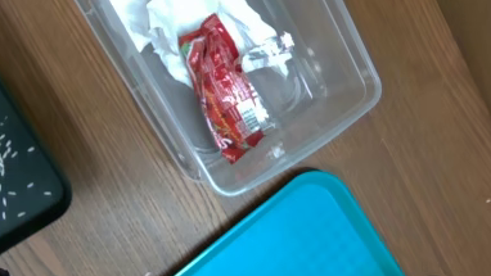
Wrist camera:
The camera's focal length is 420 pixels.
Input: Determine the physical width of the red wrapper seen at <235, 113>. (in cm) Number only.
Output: 5.0
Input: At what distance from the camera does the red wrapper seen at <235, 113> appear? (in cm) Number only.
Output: 39.7
